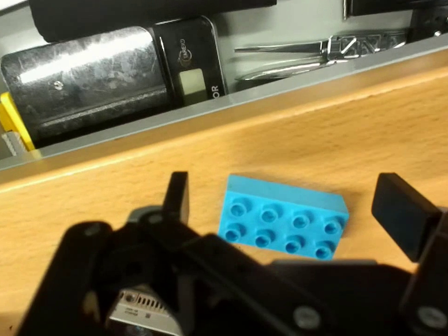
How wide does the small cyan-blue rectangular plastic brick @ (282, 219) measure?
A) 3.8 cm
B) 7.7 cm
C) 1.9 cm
A)
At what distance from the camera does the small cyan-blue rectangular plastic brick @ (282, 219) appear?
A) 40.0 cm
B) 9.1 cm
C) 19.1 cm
C)
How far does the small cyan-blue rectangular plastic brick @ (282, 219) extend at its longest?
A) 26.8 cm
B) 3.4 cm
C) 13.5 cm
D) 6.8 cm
D)
